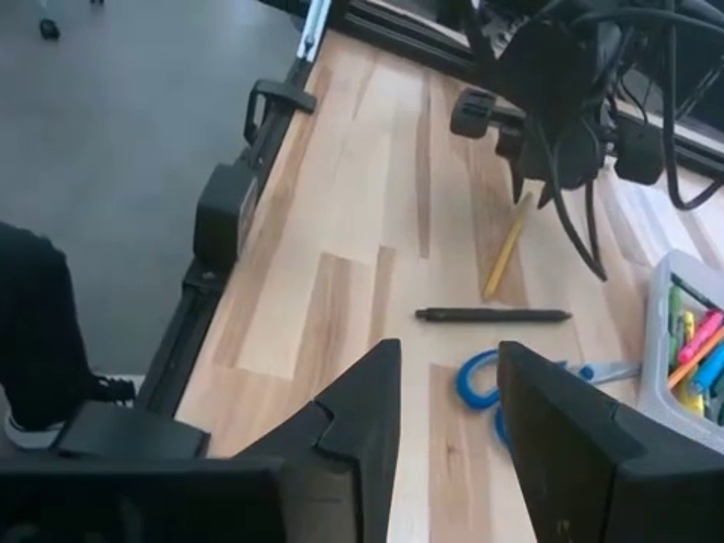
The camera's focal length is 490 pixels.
### Where along the depth axis is the spot at pixel (113, 395), counting from the camera? Give it in centimeters. Number only.
98.7

### What is the depth value of the spot at pixel (269, 133)? Give it in centimeters. Number only.
45.4

### distance from camera to the spot at pixel (204, 320)? Give it in centimeters. Number only.
30.3

### Of the two, the spot at pixel (199, 352) and the spot at pixel (462, 168), which is closest to the camera?
spot at pixel (199, 352)

### Judge whether the spot at pixel (148, 139) lies more than 100 cm away from the camera. Return a boolean.
True

### Please tell me the depth of the spot at pixel (281, 397) as seen from the camera. Give it in centimeters. Number only.
28.4

